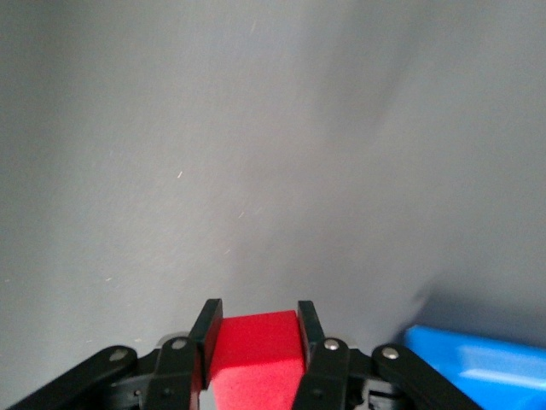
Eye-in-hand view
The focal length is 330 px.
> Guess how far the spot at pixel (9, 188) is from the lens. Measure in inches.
12.0 inches
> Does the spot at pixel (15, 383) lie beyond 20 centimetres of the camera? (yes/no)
yes
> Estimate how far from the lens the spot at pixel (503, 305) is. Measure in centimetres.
37.8 centimetres
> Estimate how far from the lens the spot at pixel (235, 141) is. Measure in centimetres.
29.8 centimetres
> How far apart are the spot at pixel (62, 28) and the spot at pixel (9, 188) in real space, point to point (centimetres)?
15.5 centimetres
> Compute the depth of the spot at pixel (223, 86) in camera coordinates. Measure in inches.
11.0 inches
